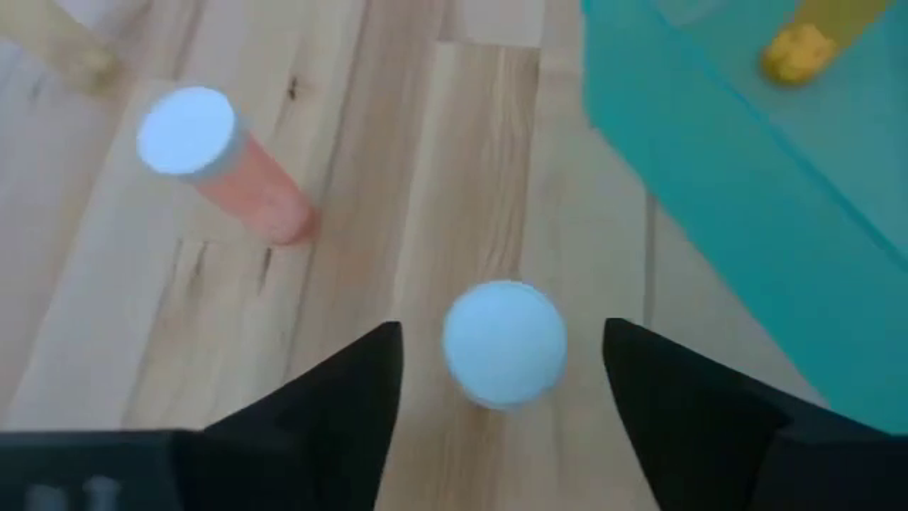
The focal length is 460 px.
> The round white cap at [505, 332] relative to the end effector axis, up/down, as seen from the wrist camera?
up: 0.8 cm
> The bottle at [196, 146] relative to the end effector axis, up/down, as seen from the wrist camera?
up: 4.3 cm
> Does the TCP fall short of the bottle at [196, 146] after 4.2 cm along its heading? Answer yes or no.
no
